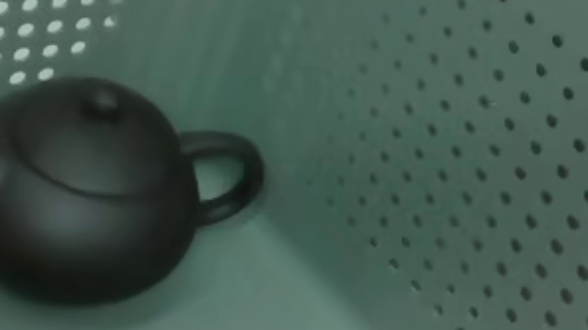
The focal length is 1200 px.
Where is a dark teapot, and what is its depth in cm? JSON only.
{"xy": [78, 206], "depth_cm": 35.2}
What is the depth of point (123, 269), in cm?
36.0
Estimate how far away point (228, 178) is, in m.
0.426
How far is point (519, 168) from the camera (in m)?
0.338
